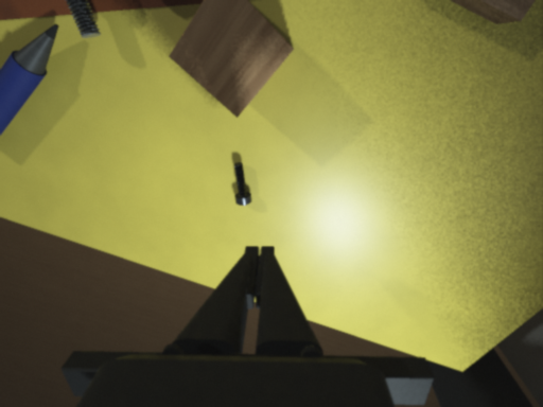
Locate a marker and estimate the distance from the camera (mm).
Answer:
(23, 74), 156 mm

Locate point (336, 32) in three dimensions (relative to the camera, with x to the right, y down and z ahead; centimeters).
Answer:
(3.4, -9.0, 15.0)

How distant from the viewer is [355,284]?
0.759ft

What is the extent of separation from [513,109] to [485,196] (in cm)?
5.6

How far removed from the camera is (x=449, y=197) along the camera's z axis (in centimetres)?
19.0

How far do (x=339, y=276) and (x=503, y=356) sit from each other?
1401 millimetres

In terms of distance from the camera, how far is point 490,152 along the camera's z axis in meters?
0.174

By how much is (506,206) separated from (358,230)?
97mm

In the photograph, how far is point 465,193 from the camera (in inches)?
7.41

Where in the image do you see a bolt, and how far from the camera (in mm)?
[243,193], 190 mm

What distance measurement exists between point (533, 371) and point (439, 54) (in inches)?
14.24

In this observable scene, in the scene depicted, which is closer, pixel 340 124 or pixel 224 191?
pixel 340 124

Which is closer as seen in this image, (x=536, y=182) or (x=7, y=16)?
(x=7, y=16)

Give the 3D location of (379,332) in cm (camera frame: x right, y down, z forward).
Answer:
(9.7, 11.6, 25.6)

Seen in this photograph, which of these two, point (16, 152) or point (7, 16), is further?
point (16, 152)

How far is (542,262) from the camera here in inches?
8.25

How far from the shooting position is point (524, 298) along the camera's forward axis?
227 mm

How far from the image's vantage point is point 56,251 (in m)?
1.044

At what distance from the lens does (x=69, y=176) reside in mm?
201

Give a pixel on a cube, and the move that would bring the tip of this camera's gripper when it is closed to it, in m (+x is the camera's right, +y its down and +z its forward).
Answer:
(230, 51), offset (-0.012, -0.088, -0.007)
